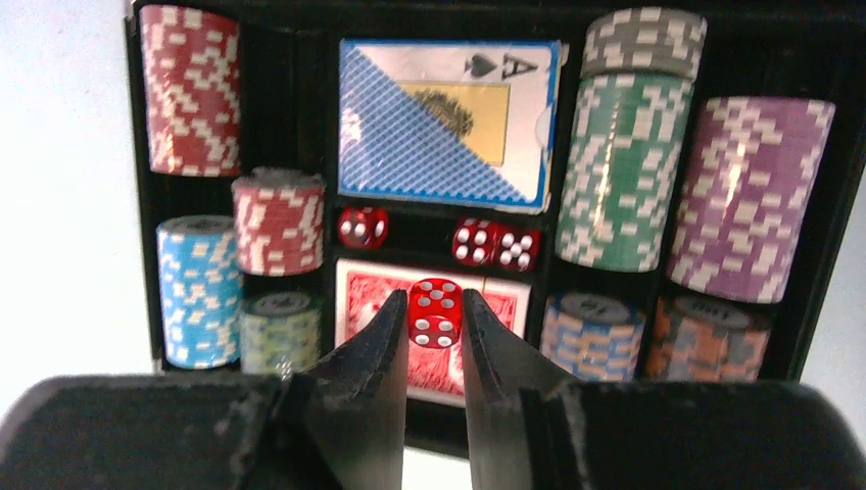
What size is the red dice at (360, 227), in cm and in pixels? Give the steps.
Real span: about 2.2 cm
Endpoints: (338, 227), (387, 227)
Apparent span = 387 - 338 = 49 px
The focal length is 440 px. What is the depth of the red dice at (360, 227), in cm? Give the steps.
Depth = focal length * real span / apparent span = 440 * 2.2 / 49 = 19.8 cm
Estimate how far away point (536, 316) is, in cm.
19.4
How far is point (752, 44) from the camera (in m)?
0.158
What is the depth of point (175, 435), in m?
0.032
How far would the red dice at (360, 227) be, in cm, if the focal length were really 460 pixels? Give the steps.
Depth = focal length * real span / apparent span = 460 * 2.2 / 49 = 20.7 cm
